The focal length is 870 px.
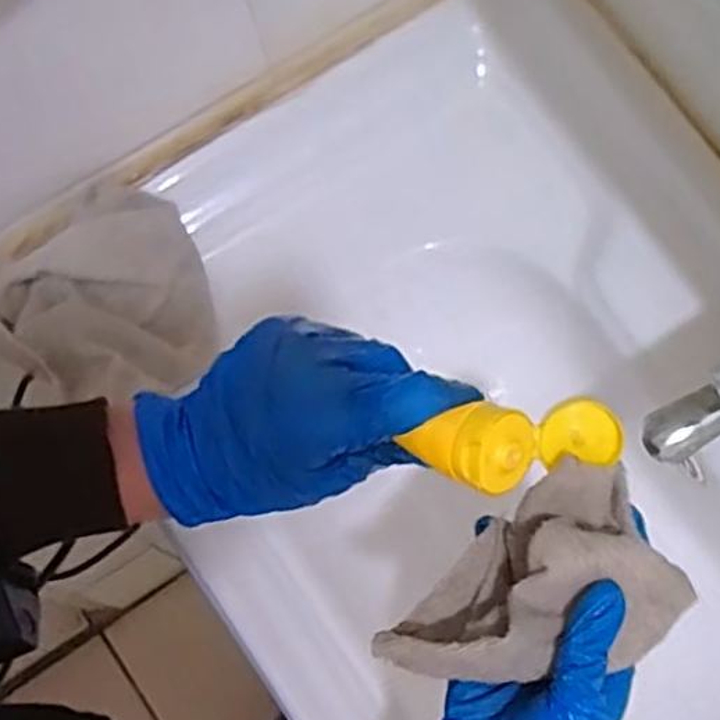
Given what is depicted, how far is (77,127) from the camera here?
0.688 metres

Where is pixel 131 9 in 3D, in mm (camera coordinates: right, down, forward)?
(-140, -216, 643)

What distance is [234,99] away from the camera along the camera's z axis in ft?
2.416

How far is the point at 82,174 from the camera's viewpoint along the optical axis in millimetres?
715

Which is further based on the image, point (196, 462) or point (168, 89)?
point (168, 89)

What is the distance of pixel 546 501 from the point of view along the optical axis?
374 millimetres

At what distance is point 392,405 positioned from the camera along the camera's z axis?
1.167 feet

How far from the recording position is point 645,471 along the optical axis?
2.162 ft

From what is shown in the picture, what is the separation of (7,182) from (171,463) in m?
0.389

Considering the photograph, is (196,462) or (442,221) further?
(442,221)

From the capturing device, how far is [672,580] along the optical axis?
13.48 inches

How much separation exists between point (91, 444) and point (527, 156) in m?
0.474

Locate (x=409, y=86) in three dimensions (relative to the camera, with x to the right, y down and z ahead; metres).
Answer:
(0.046, -0.211, 0.760)

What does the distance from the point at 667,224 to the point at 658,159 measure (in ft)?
0.178

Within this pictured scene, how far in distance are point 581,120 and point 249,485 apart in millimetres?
486

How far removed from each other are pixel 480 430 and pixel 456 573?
0.284 feet

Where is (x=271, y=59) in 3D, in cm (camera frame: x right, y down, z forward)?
(-5.9, -21.7, 73.1)

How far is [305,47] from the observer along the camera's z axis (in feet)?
2.431

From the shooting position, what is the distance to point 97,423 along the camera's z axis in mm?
399

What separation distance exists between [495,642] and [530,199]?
478mm
